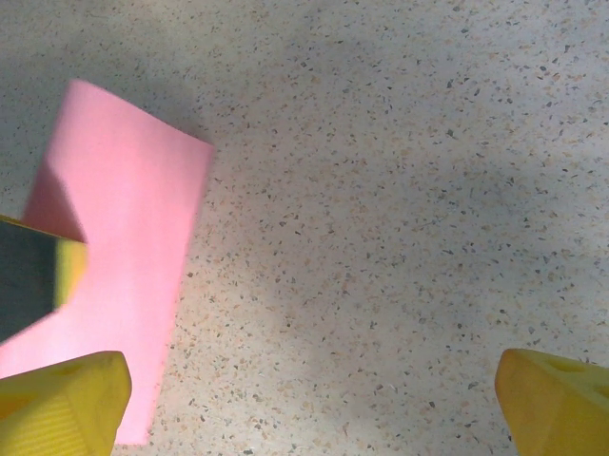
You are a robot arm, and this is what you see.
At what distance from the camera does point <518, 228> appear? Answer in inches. Roughly 7.4 in.
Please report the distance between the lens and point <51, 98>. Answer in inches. Roughly 13.5 in.
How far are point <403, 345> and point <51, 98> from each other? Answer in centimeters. Roughly 37.2 cm.
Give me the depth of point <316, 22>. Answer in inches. Roughly 10.3 in.
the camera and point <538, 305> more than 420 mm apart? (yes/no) No.
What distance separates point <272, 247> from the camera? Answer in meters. Roughly 0.230 m.
